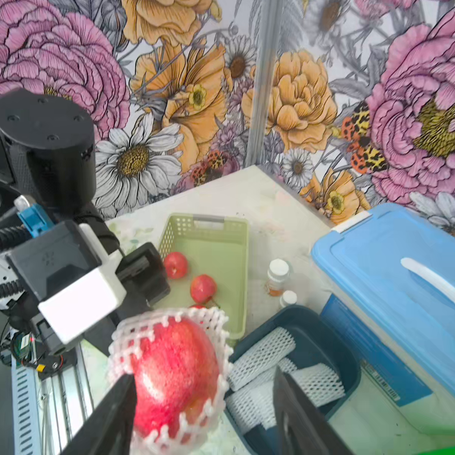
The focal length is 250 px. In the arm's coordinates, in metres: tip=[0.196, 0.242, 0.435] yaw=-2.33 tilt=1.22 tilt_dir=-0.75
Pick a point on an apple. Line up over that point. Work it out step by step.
Apple: pixel (175, 374)
Spot straight below the gripper: (208, 415)
Gap right in the image ≈ -0.017 m
Gap up in the image ≈ 0.015 m
Image right, in the arm's axes = (cos(yaw), sin(yaw)) = (cos(-2.33), sin(-2.33)) = (-0.688, -0.725)
Image up, in the arm's axes = (-sin(yaw), cos(yaw)) = (0.725, -0.688)
Move = gap right × image right + gap up × image up = -0.017 × (-0.688, -0.725) + 0.015 × (0.725, -0.688) = (0.023, 0.002) m
Target = tip + move = (0.196, 0.242) + (0.023, 0.002) = (0.219, 0.244) m
Length of the move = √(0.023² + 0.002²) = 0.023 m
Lined up already (within 0.02 m)? 0.023 ≥ 0.02, so no
